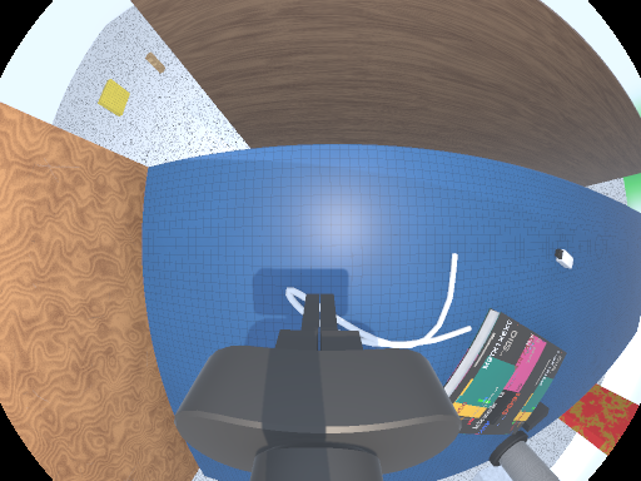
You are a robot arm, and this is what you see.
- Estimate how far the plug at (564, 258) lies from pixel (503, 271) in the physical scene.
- 13.3 cm
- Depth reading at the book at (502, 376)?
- 17.6 cm
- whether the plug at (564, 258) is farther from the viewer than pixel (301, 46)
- no
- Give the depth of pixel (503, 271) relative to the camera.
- 20.0 cm
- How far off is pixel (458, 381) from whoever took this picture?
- 18.4 cm
